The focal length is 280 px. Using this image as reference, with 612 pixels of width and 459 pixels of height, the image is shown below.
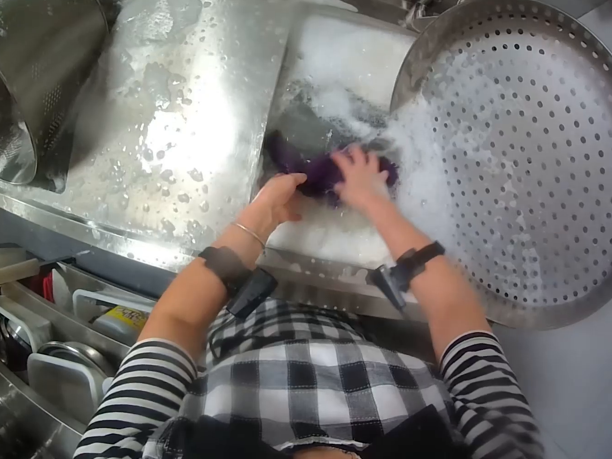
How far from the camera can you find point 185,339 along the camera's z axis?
28.5cm

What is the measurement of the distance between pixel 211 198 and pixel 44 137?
39.8cm

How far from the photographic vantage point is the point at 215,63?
450mm

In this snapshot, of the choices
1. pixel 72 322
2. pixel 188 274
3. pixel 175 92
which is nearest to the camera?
pixel 188 274

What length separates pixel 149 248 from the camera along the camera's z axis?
46.8 cm

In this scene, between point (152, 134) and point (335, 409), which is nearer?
point (335, 409)

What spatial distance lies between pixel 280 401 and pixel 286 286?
36.7 centimetres

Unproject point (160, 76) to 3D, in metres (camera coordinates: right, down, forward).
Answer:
(-0.279, -0.300, 0.438)

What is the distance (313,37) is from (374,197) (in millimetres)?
353

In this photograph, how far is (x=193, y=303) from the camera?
29.0 cm

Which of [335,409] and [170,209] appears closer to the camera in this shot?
[335,409]

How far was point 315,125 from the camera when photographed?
0.511 meters

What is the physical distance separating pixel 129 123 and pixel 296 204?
1.224 ft

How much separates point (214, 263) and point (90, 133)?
42.6cm

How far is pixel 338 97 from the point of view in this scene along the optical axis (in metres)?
0.500

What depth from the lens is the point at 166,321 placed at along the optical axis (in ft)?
0.898

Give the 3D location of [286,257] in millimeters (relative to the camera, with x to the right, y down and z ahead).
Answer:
(-33, 50, 492)

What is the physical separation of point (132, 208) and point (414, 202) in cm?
55.4

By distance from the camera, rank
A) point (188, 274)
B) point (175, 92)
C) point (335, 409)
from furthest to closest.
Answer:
point (175, 92) → point (188, 274) → point (335, 409)

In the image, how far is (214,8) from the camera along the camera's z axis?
0.431 meters

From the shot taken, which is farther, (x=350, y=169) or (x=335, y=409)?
(x=350, y=169)

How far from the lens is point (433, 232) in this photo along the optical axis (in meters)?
0.545

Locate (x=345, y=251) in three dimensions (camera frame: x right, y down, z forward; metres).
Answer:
(0.073, 0.041, 0.525)
